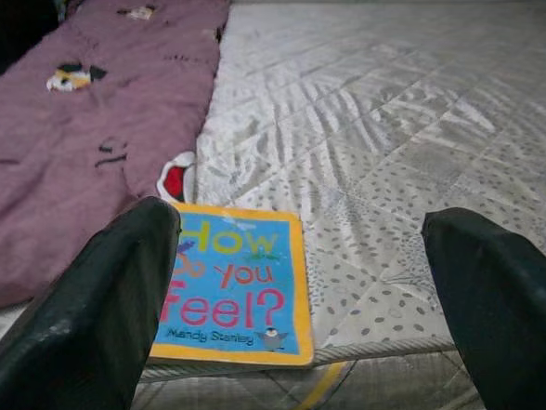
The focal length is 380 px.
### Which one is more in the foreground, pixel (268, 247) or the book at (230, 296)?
It looks like the book at (230, 296) is nearer.

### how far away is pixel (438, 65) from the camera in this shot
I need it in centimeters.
Close to 82.6 cm.

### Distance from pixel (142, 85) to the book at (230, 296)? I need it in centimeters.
About 48.7 cm.

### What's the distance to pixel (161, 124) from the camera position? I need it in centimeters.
Around 53.7 cm.

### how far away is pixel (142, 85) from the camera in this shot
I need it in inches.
I'd estimate 26.1 in.

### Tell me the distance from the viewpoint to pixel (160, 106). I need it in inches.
I'd estimate 22.8 in.

